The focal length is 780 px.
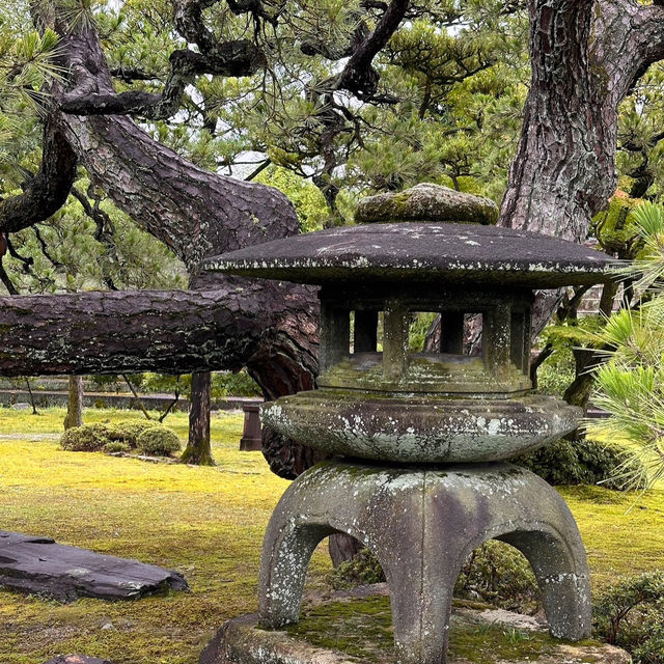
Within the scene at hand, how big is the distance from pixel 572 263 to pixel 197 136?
4246 mm

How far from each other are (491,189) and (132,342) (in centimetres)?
430

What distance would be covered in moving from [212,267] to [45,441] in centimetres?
1269

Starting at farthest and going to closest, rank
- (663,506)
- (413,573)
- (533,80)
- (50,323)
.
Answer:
(663,506), (533,80), (50,323), (413,573)

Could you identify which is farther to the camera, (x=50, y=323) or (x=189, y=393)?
(x=189, y=393)

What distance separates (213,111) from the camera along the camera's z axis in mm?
6543

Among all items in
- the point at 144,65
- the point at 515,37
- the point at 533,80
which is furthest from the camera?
the point at 515,37

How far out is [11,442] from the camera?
14.7 metres

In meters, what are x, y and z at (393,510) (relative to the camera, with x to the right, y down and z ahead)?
(0.28, 0.80, 3.52)

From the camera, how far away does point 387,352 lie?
3.67 metres

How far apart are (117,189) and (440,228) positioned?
289 cm

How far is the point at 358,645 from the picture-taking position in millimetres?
3799

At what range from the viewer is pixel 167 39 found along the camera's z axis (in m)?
7.30

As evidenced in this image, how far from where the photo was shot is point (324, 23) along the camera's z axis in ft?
16.2

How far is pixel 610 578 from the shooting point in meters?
6.04

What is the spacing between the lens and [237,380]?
54.9 feet

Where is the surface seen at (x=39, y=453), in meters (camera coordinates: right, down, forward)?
(-4.98, 2.08, 13.35)

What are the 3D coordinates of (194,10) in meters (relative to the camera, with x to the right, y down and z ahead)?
(-0.74, -1.73, 4.21)

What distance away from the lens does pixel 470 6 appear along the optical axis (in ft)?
21.8

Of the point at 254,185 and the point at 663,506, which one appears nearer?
the point at 254,185

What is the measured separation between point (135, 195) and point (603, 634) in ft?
13.5

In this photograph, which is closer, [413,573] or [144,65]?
[413,573]

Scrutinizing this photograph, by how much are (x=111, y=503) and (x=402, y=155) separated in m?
5.48
